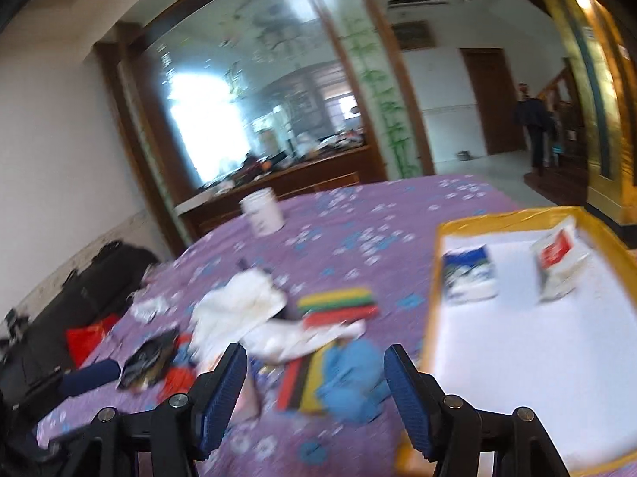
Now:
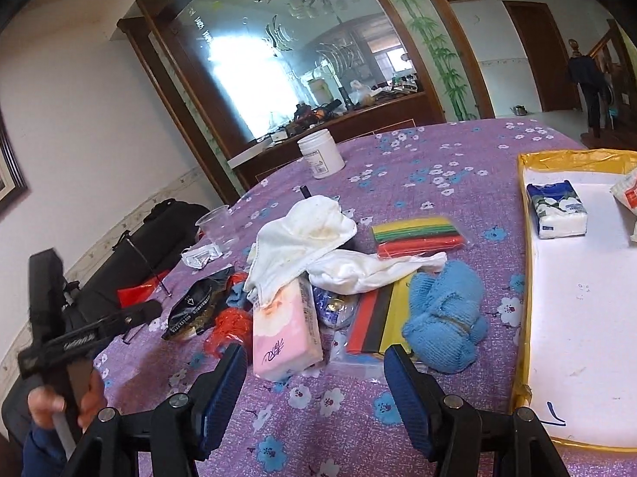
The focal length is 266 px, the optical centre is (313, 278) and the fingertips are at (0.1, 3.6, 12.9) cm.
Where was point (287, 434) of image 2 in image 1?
[232, 473]
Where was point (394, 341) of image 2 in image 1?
[309, 402]
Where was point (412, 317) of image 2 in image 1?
[323, 384]
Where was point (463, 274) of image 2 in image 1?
[364, 350]
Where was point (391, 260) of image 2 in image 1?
[313, 331]
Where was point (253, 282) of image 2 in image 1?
[196, 345]
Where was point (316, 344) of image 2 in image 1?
[250, 402]
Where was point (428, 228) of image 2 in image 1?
[349, 299]
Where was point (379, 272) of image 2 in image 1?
[302, 342]
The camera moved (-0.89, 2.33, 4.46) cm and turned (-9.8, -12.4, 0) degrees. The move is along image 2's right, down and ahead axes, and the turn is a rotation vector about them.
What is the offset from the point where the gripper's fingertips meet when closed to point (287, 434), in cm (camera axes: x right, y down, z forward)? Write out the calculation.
Match in image 1: (232, 473)
Lens distortion: too large to triangulate
Estimated depth ≈ 15.6 cm
Right of the camera ≈ -1.7 cm
Down from the camera ≈ 10.5 cm
Offset = (right, down, depth) - fingertips = (-1.7, 10.5, 15.6) - (0.1, 3.6, 12.9) = (-1.8, 6.9, 2.7) cm
Between the fingers? no
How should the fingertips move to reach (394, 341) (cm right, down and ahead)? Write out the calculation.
Match in image 1: (309, 402)
Lens distortion: too large to triangulate
Estimated depth ≈ 16.4 cm
Right of the camera ≈ 5.3 cm
Down from the camera ≈ 4.2 cm
Offset = (right, down, depth) - fingertips = (5.3, 4.2, 16.4) - (0.1, 3.6, 12.9) = (5.2, 0.6, 3.5) cm
Between the fingers? no
